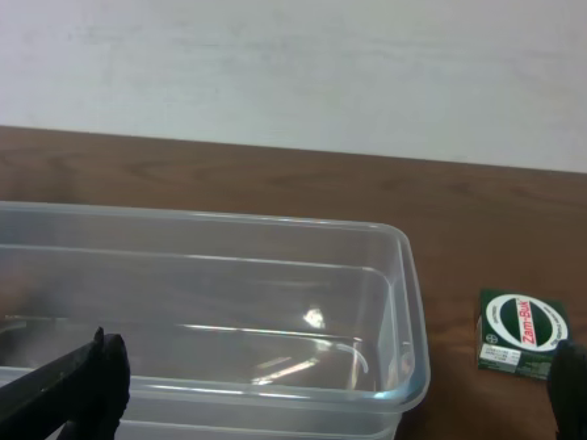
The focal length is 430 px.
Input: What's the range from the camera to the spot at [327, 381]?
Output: 0.284 meters.
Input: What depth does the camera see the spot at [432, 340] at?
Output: 0.311 meters.
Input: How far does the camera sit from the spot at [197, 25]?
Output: 0.558 meters.
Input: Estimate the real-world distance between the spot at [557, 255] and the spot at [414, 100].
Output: 0.259 meters.
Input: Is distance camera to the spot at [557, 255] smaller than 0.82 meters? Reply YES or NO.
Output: YES.
